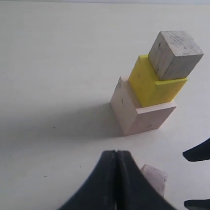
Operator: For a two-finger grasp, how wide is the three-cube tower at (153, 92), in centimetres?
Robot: That'd be about 8.6 cm.
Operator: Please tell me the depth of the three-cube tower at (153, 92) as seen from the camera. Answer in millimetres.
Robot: Approximately 361 mm.
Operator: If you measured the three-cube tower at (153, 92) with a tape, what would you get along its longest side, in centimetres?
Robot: close to 19.9 cm
